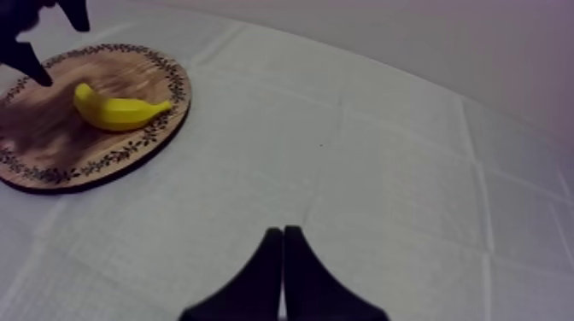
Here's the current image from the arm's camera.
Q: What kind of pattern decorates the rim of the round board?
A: A dark leafy vine pattern
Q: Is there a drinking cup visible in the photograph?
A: No, there is no drinking cup visible in the photograph.
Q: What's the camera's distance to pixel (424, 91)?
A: I'd estimate 569 millimeters.
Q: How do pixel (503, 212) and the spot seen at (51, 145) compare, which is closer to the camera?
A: The spot seen at (51, 145) is in front.
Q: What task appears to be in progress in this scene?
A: A gripper appears to be placing a banana on a round board or picking it up from there.
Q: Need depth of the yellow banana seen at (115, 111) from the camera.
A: 318 millimeters, roughly.
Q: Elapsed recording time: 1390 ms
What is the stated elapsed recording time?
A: The stated elapsed recording time is 1390 ms.
